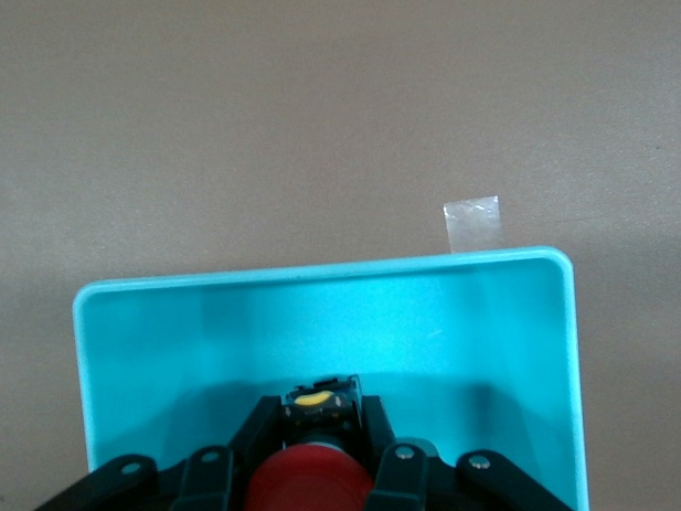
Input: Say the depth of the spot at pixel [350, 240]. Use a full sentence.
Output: The z-distance from the camera to the spot at pixel [350, 240] is 0.19 m.
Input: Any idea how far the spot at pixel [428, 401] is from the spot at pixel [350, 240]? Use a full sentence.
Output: The Euclidean distance from the spot at pixel [428, 401] to the spot at pixel [350, 240] measures 0.08 m.
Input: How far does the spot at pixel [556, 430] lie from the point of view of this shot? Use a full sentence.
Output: The spot at pixel [556, 430] appears at a camera distance of 0.13 m.
